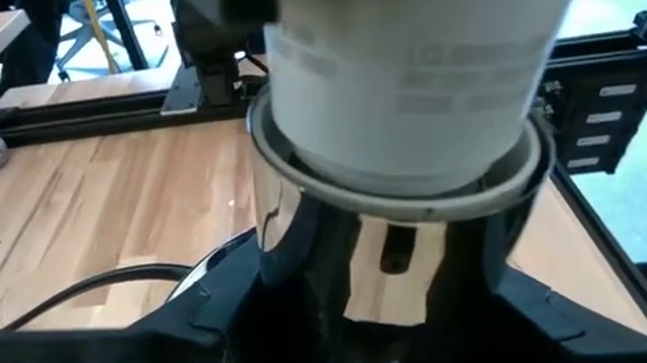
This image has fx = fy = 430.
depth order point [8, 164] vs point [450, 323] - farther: Point [8, 164].
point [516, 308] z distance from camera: 7cm.
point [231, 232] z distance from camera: 44cm.
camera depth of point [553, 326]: 6cm.
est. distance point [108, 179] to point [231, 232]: 20cm.
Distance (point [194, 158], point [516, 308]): 51cm.
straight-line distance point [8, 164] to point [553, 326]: 68cm.
